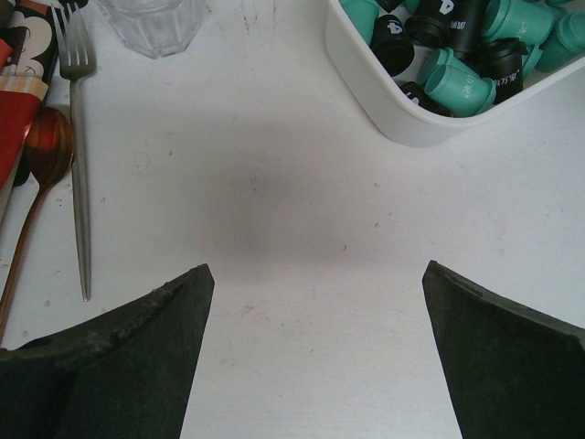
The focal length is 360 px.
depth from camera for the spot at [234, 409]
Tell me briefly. About 9 inches from the camera.
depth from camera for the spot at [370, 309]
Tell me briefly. About 10 inches from the camera.
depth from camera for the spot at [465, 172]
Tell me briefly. About 12 inches from the camera.
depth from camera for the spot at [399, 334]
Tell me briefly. About 10 inches from the camera.
